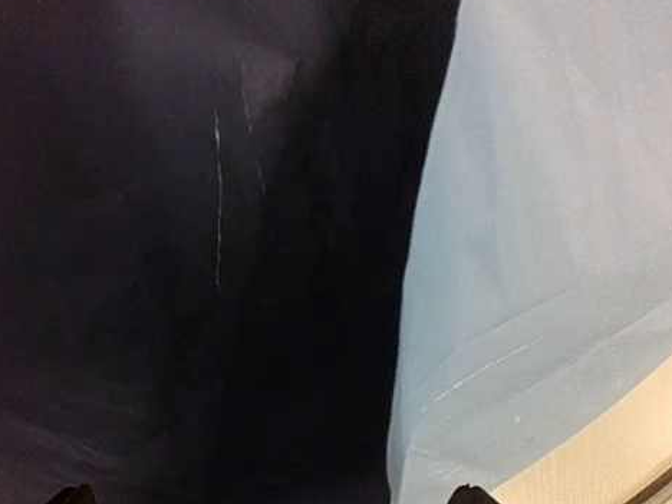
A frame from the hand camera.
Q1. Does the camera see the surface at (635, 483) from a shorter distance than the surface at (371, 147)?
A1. No.

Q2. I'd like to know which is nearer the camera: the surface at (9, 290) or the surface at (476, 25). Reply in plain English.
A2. In the depth comparison of the surface at (9, 290) and the surface at (476, 25), the closer one is the surface at (9, 290).

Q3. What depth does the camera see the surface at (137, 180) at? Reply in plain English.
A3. From where the picture was taken, the surface at (137, 180) is about 5.4 inches away.

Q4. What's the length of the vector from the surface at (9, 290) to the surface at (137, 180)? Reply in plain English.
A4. Straight-line distance, the surface at (9, 290) to the surface at (137, 180): 2.2 inches.

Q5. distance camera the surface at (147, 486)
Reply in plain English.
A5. The camera sees the surface at (147, 486) at a depth of 6.1 inches.

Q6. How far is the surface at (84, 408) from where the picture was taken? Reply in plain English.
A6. The range from the camera to the surface at (84, 408) is 5.7 inches.

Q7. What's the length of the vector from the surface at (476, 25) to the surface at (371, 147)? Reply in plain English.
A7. A straight line from the surface at (476, 25) to the surface at (371, 147) would be 2.4 inches long.

